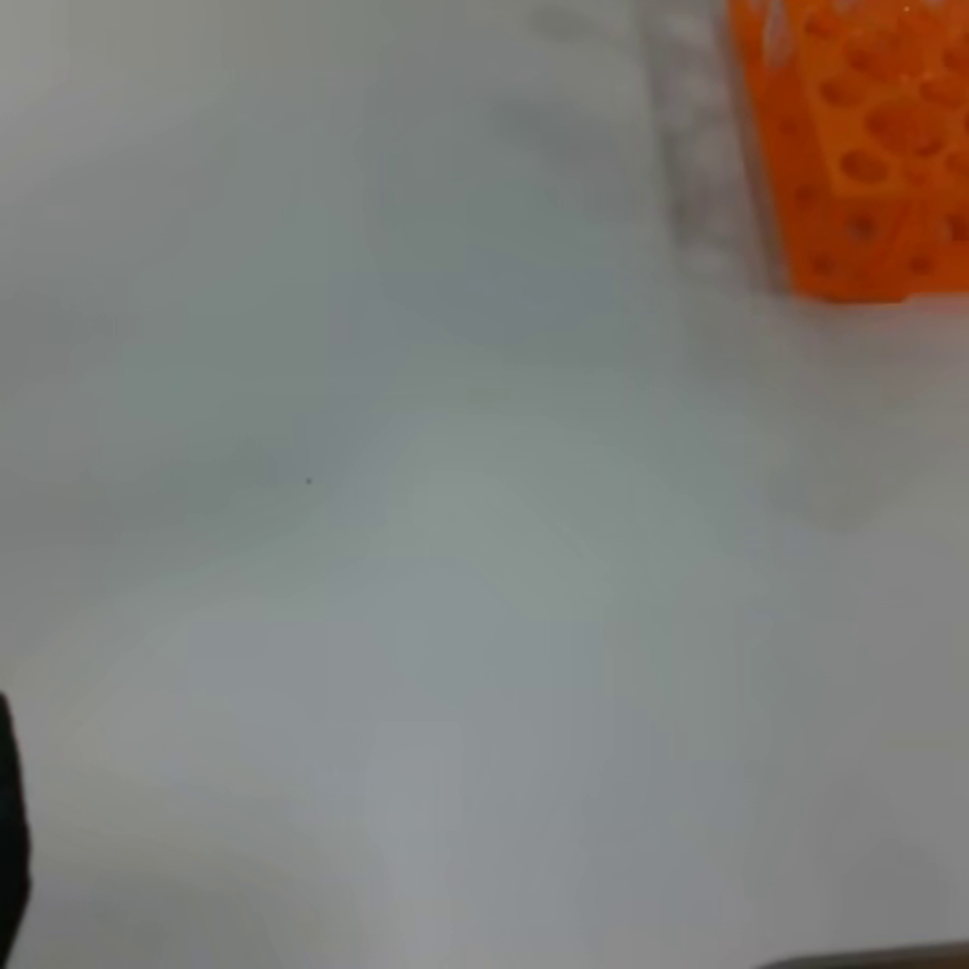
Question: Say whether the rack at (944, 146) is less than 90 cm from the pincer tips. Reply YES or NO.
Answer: YES

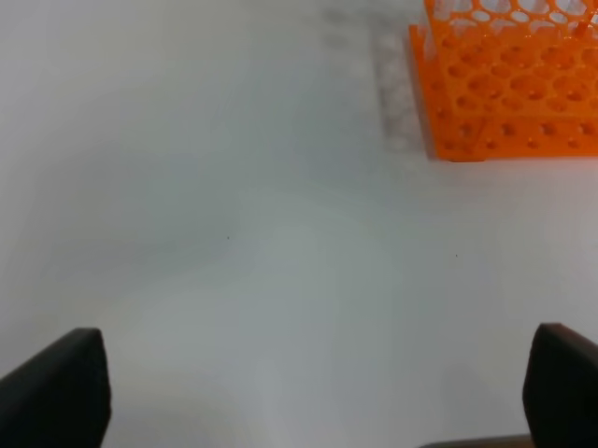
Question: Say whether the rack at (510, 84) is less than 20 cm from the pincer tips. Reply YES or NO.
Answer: NO

